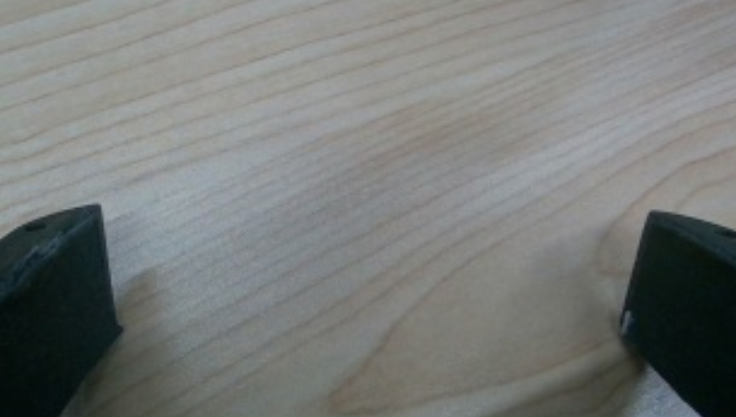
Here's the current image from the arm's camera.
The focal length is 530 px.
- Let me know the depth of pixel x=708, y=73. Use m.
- 0.128 meters.
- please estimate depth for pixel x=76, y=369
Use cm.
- 6.9 centimeters.
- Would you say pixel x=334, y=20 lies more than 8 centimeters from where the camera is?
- Yes.
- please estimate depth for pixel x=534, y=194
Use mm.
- 110 millimeters.
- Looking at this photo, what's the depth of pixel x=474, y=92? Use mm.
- 120 millimeters.
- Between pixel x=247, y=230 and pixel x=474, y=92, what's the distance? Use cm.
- 5.9 centimeters.
